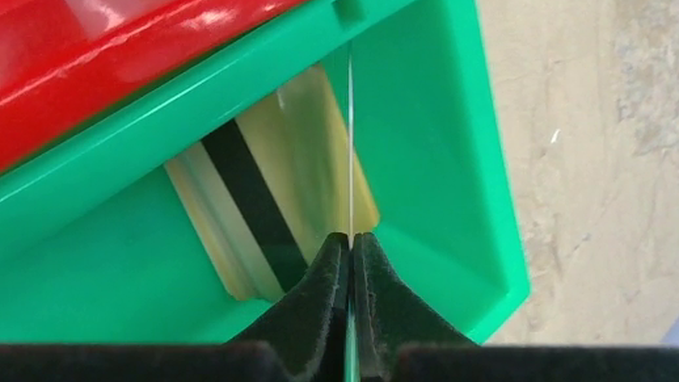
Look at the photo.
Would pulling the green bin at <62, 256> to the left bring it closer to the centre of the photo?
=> No.
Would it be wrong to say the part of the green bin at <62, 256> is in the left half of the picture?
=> No.
